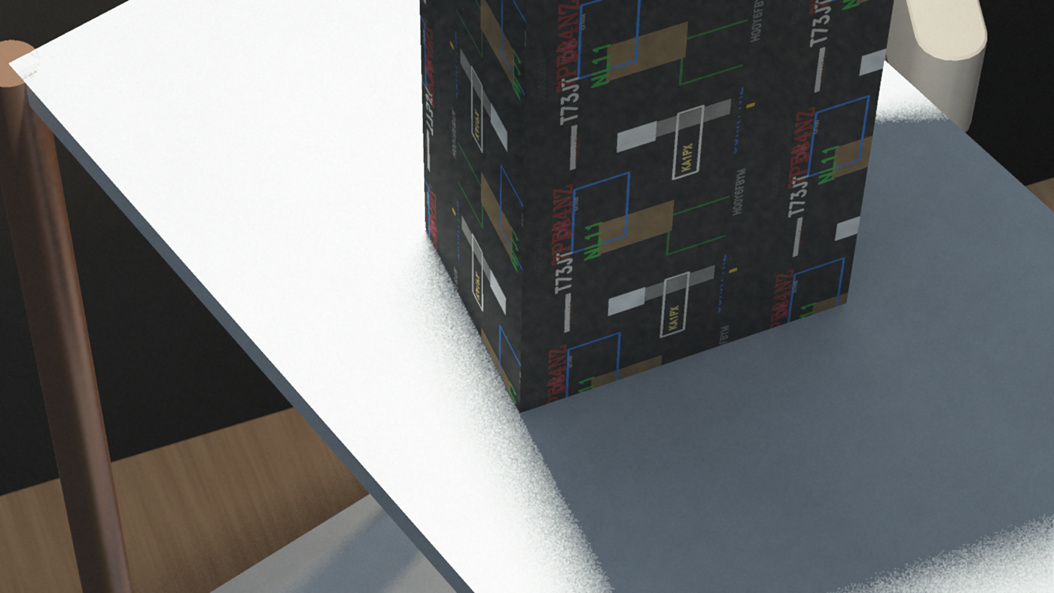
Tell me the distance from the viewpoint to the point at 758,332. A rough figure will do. From the lens, the point at 758,332 is about 73 centimetres away.
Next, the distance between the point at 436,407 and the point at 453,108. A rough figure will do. The point at 436,407 and the point at 453,108 are 8 centimetres apart.
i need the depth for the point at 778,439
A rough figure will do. The point at 778,439 sits 71 centimetres from the camera.
